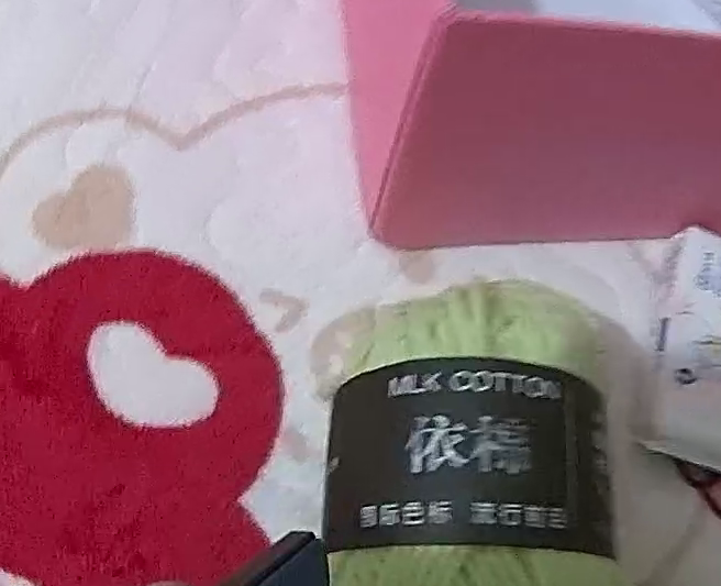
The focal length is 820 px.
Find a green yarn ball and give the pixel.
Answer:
[477, 511]

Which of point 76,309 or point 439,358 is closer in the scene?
point 439,358

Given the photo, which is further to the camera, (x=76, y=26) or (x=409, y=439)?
(x=76, y=26)

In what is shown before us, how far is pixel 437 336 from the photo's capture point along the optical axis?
19.5 centimetres

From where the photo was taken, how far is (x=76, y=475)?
228 millimetres

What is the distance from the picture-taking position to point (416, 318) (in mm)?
203

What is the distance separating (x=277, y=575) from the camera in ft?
0.376

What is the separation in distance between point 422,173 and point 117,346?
0.350ft

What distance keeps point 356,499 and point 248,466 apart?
6.1 centimetres

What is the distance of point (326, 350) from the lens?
256 mm

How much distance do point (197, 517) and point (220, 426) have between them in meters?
0.028

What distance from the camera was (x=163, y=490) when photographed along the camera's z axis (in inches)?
9.06

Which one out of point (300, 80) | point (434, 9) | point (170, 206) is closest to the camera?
point (434, 9)

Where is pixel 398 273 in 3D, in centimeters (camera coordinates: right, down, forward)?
(1.2, -0.7, 27.0)

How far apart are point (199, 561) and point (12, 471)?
0.063m

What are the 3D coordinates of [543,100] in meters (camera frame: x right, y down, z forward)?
(0.045, -0.049, 0.200)

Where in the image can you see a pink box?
(647,6)

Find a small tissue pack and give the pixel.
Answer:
(719, 363)

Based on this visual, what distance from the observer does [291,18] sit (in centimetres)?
30.8

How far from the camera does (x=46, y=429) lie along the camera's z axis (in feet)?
0.765
